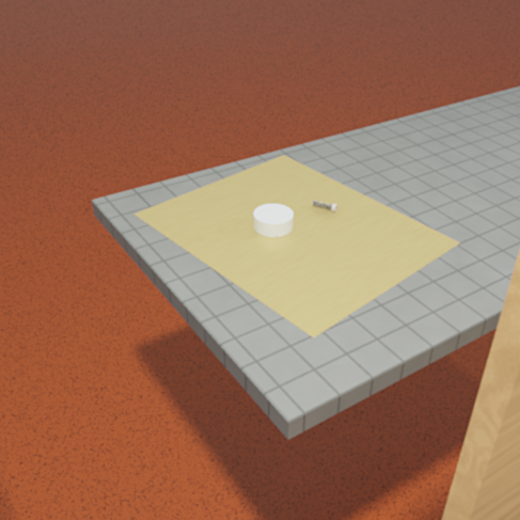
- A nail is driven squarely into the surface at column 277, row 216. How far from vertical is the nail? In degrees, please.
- 0 deg
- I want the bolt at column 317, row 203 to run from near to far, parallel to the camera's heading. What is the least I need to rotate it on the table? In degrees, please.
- 65 deg
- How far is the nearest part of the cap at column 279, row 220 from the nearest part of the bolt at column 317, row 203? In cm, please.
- 5.2 centimeters
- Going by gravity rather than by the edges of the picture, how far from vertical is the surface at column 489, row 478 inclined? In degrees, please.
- 0 deg
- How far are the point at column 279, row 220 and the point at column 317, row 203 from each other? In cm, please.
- 9.3 centimeters
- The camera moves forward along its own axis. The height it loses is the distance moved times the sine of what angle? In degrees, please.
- 35 deg
